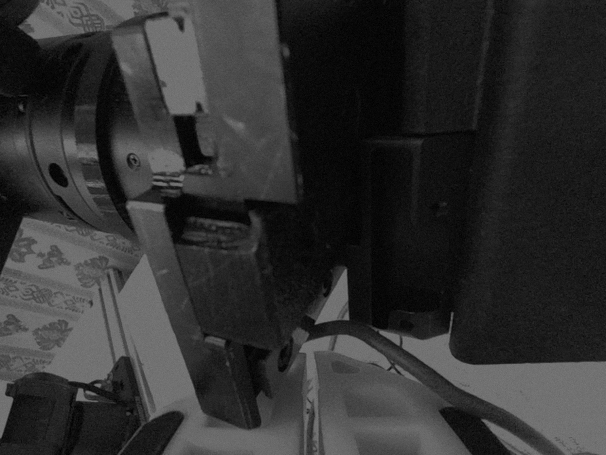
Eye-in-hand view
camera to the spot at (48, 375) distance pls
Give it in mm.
Roughly 373 mm from the viewpoint.
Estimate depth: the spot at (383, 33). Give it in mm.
Approximately 49 mm.
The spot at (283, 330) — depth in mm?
45 mm from the camera.
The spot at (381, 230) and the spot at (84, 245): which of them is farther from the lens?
The spot at (84, 245) is farther.
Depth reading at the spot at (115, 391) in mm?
465 mm, roughly.
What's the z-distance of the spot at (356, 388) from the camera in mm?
That's 71 mm.
